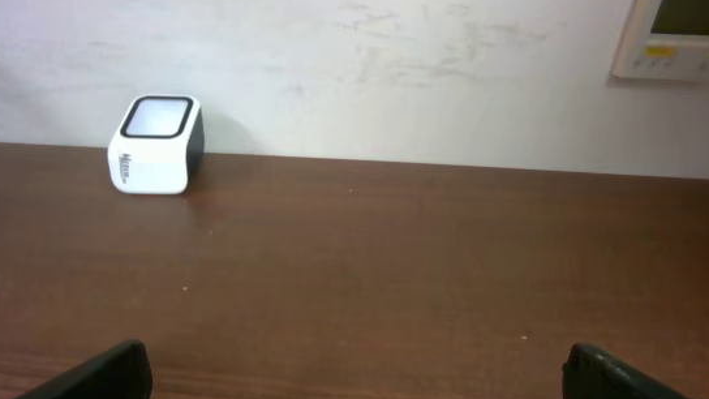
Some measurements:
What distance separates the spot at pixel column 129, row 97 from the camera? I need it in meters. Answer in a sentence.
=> Along the camera's viewing axis, the spot at pixel column 129, row 97 is 0.597 m out.
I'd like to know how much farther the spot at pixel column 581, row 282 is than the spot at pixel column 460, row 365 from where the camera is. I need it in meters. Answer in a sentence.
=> Relative to the camera, the spot at pixel column 581, row 282 is deeper than the spot at pixel column 460, row 365 by 0.094 m.
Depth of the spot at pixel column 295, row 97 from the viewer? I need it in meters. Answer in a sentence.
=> Relative to the camera, the spot at pixel column 295, row 97 sits at a depth of 0.591 m.
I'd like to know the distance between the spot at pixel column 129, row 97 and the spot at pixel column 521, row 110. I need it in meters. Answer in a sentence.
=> The direct distance between the spot at pixel column 129, row 97 and the spot at pixel column 521, row 110 works out to 0.551 m.
